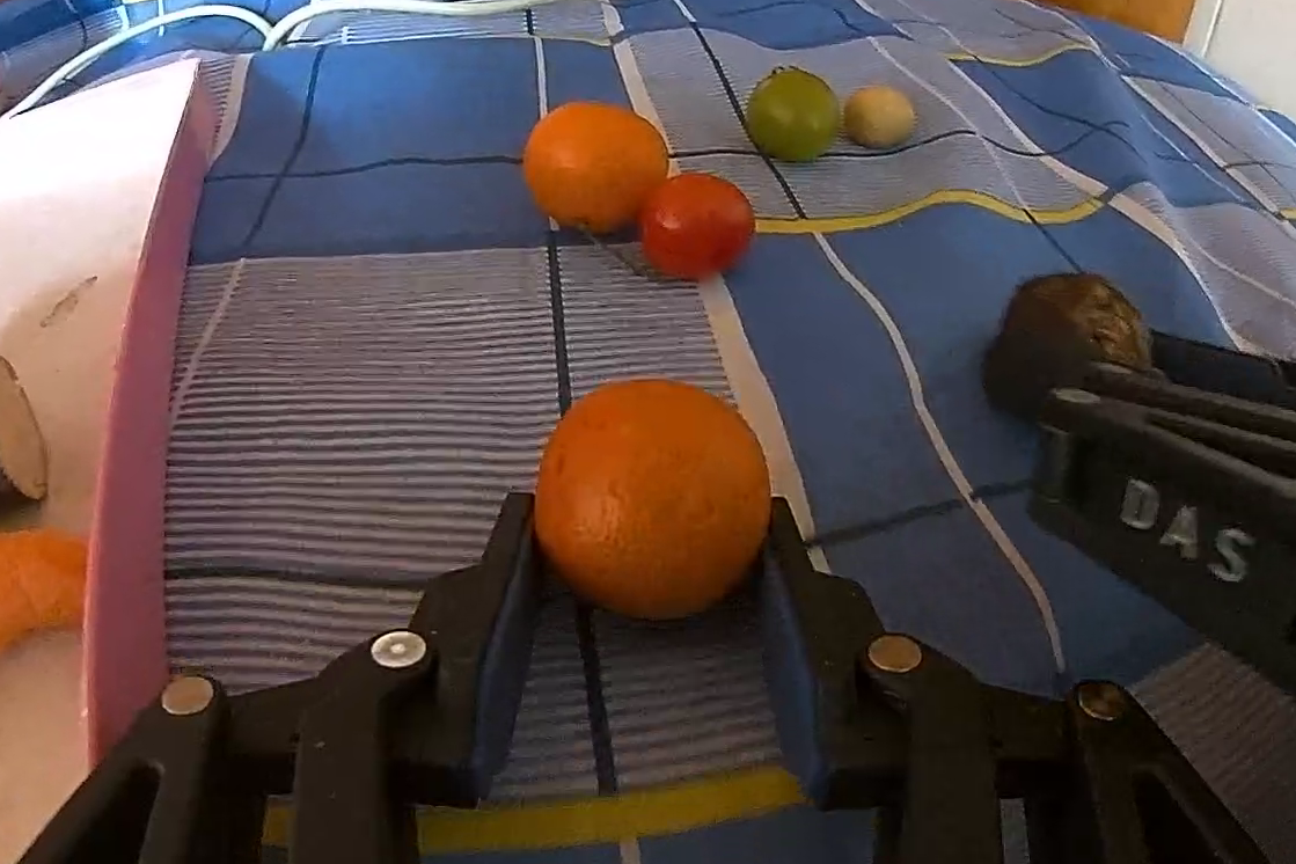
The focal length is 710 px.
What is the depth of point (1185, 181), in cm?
26.9
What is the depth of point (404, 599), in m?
0.11
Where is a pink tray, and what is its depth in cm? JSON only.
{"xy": [139, 357], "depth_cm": 12.1}
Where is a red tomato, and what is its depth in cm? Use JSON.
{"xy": [698, 225], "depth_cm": 17.9}
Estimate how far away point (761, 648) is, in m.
0.11
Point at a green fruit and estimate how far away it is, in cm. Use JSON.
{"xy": [792, 112], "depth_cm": 23.3}
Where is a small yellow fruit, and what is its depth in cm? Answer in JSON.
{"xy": [879, 116], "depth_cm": 25.0}
